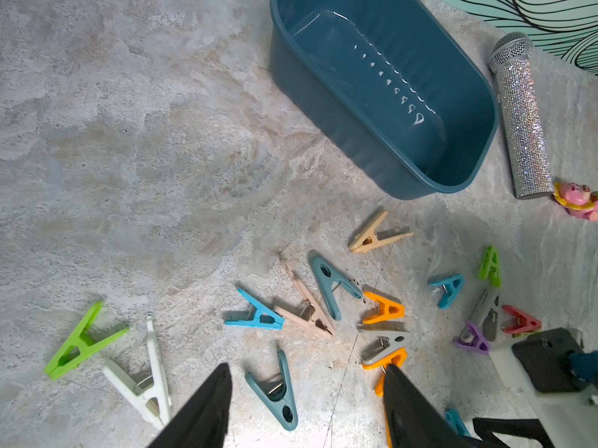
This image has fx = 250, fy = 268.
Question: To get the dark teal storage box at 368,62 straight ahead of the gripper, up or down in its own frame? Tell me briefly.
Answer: The gripper should go up.

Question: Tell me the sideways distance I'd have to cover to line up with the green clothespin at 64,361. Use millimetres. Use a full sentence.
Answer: The lateral shift required before the jaws line up with the green clothespin at 64,361 is 166 mm to the left.

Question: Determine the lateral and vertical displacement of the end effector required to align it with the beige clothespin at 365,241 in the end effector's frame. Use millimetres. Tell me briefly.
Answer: Shift 60 mm to the right and 41 mm down.

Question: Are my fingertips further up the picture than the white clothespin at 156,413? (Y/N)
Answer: Y.

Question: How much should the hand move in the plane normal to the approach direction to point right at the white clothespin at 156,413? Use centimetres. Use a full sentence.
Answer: Move the gripper 11.0 cm to the left and 10.7 cm down.

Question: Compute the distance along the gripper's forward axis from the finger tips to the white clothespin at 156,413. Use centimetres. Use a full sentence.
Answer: The forward distance from the fingertips along the gripper's pointing direction to the white clothespin at 156,413 is 4.3 cm.

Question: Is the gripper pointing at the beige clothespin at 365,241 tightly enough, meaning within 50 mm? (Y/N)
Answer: N.

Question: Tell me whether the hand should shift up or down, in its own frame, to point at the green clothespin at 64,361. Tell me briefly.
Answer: Move the gripper down.

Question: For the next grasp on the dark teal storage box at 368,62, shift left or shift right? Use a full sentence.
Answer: From the hand's current position, the dark teal storage box at 368,62 is to the right.

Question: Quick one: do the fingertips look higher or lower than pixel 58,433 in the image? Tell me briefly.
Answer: The fingertips are higher in the image.

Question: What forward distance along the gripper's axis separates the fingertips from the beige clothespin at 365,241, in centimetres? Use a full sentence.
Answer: In the gripper's forward direction, the gap from the tips to the beige clothespin at 365,241 measures 16.2 cm.

